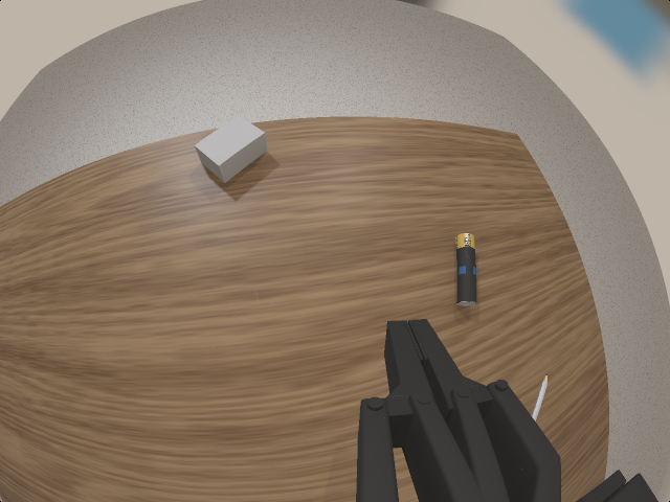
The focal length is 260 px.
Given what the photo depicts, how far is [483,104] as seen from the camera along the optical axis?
61.71 inches

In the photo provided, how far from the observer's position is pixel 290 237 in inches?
8.40

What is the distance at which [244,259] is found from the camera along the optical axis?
0.20m

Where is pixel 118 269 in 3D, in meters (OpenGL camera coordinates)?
(-0.197, -0.017, -0.179)

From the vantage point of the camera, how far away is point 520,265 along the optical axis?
0.777ft

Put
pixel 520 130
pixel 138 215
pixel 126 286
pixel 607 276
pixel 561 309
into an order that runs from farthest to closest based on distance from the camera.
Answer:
pixel 520 130 > pixel 607 276 > pixel 561 309 > pixel 138 215 > pixel 126 286

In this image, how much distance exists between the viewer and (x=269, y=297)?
0.19 m

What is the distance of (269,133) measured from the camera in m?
0.26

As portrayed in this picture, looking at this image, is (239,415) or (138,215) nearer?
(239,415)

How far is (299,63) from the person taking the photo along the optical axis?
141.9 cm

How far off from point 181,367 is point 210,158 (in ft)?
0.58

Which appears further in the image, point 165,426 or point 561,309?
point 561,309

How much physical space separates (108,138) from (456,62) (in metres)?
2.89

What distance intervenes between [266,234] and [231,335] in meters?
0.09

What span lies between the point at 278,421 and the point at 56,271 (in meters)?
0.28

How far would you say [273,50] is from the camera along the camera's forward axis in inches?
58.05

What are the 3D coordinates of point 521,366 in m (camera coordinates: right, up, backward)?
(0.185, -0.115, -0.193)
